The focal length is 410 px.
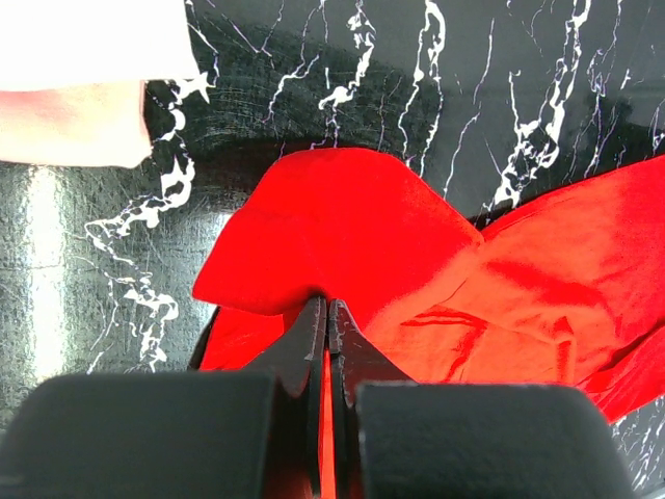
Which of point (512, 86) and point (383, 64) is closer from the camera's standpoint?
point (383, 64)

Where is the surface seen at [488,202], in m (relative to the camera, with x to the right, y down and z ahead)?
(0.121, -0.040, 0.317)

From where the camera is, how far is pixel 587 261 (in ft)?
1.282

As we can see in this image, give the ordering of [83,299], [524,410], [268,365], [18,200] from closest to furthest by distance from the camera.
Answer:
[524,410], [268,365], [18,200], [83,299]

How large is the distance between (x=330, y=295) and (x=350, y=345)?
5.0 cm

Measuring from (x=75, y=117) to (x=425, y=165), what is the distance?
0.205 m

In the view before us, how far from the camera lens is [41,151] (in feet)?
0.541

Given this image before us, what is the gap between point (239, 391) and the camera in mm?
34

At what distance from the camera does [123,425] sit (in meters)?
0.032

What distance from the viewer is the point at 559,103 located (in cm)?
31.6

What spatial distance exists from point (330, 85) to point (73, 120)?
133 millimetres

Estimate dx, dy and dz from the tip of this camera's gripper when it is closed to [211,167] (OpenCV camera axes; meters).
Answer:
(-0.065, -0.066, 0.071)

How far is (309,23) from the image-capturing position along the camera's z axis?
8.58 inches

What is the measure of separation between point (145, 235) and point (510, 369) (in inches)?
13.66

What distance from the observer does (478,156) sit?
0.977 ft

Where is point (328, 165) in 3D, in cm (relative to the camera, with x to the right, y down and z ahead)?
(-0.3, -4.8, 22.0)

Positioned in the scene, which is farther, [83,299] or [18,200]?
[83,299]

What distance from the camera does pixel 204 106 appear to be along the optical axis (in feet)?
0.686

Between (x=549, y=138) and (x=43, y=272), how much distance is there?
14.05 inches

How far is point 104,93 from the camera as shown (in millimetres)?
167

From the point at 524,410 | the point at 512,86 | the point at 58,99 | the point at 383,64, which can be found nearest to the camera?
the point at 524,410

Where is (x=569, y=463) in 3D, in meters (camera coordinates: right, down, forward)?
(0.018, 0.016, 0.030)

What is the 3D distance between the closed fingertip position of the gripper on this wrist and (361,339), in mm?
50

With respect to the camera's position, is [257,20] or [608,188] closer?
[257,20]

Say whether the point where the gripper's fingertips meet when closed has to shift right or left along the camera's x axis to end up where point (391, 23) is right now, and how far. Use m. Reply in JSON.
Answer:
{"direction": "right", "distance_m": 0.036}

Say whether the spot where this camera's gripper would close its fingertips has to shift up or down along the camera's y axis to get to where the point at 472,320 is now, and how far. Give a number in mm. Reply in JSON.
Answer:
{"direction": "down", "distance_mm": 39}

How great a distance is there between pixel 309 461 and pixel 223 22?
0.208 m
